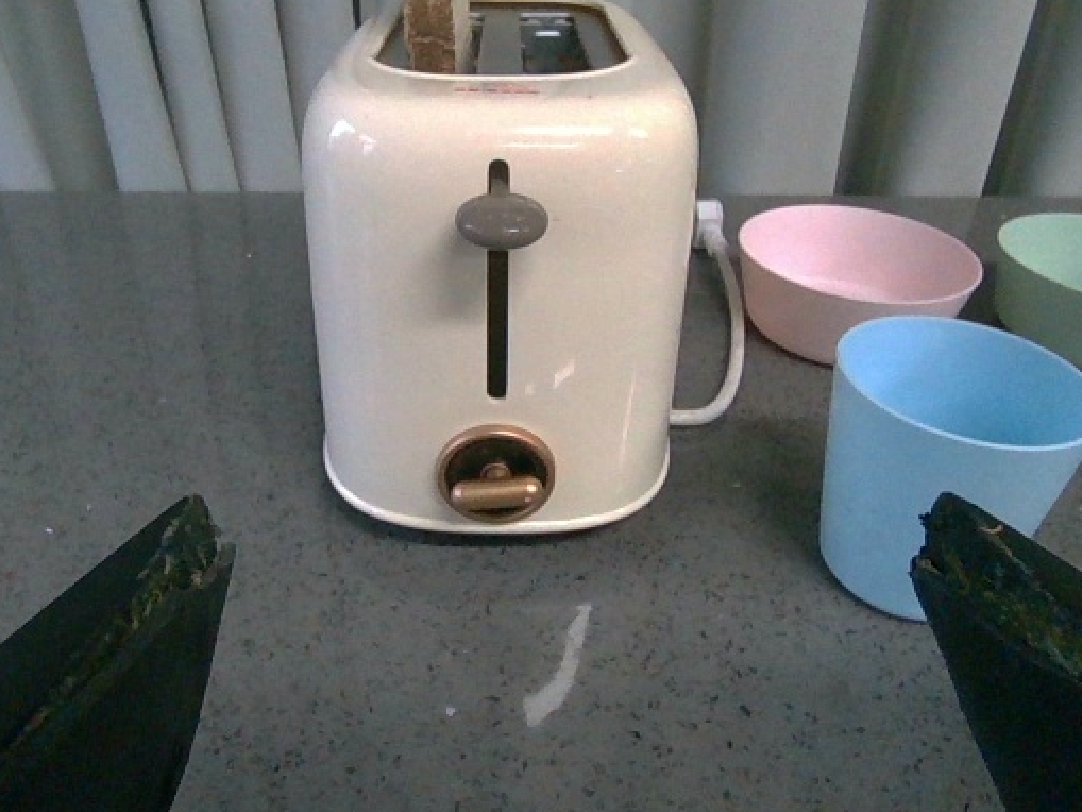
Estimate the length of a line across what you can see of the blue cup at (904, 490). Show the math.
Real size: about 10.2 cm
Edge pixels: (844, 585), (1005, 332)
Apparent size = sqrt((1005 - 844)^2 + (585 - 332)^2) = 300 px
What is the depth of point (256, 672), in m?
0.264
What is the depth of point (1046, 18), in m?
0.580
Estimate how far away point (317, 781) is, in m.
0.233
